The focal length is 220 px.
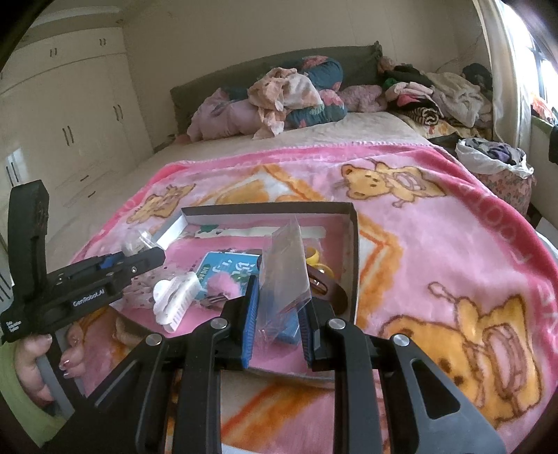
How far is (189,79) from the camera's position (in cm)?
183.1

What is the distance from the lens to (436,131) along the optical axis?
3.235 ft

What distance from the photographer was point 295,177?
0.468 m

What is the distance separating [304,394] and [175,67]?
2.827 m

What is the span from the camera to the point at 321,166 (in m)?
0.501

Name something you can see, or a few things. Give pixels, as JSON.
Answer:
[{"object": "clear flat plastic bag", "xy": [286, 265]}]

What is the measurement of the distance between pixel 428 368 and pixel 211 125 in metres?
1.515

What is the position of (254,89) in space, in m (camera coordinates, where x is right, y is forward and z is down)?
(-0.126, 1.026, -0.795)

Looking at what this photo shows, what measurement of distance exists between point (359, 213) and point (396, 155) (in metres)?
0.296

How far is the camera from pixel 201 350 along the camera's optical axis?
0.201 ft

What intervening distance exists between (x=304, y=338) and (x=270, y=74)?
1316 mm

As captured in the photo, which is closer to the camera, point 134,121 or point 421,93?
point 421,93

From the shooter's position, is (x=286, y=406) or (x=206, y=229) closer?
(x=286, y=406)

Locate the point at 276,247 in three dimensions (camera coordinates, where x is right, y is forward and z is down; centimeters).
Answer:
(0.0, 14.1, 1.2)

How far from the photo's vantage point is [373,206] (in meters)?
0.319

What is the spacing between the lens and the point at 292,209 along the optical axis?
0.313 metres

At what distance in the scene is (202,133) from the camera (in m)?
1.369

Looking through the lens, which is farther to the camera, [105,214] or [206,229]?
[105,214]
